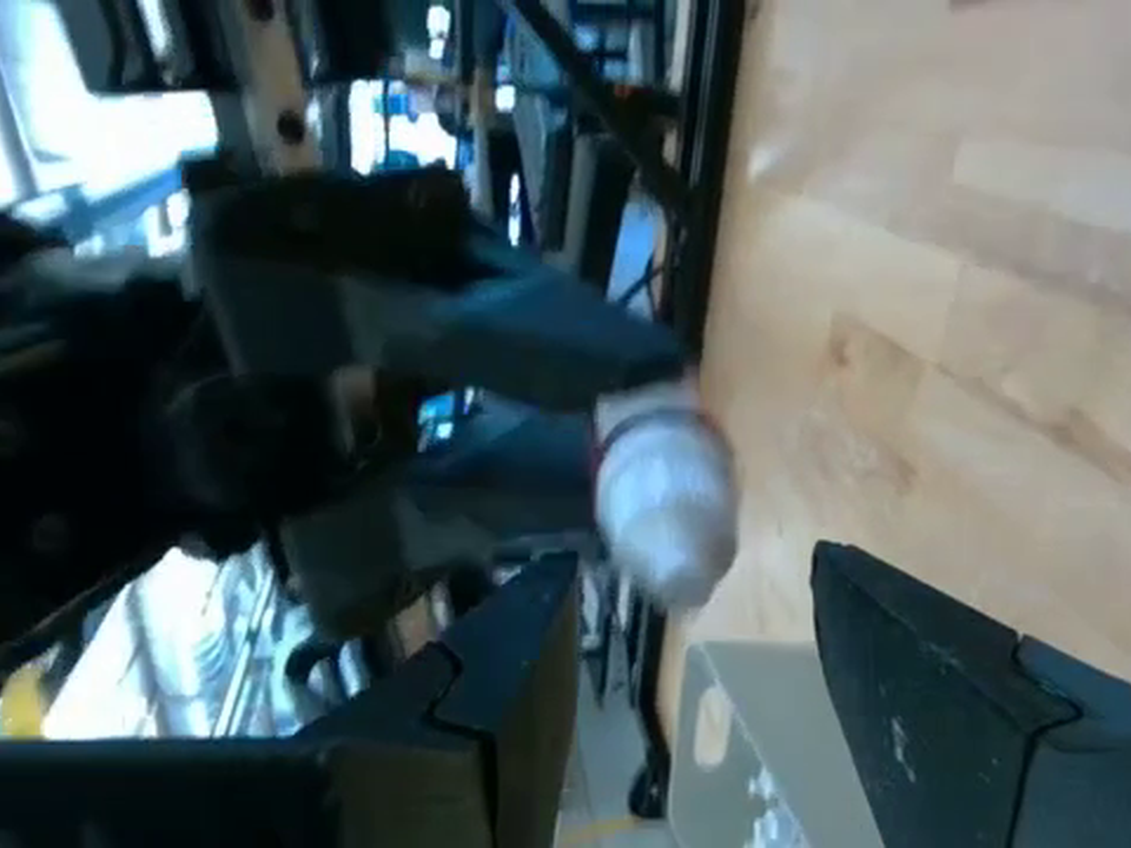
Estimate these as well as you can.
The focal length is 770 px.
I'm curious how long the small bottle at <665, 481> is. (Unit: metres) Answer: 0.031 metres
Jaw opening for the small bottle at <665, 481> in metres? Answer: 0.018 metres
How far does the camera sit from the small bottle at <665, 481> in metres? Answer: 0.095 metres
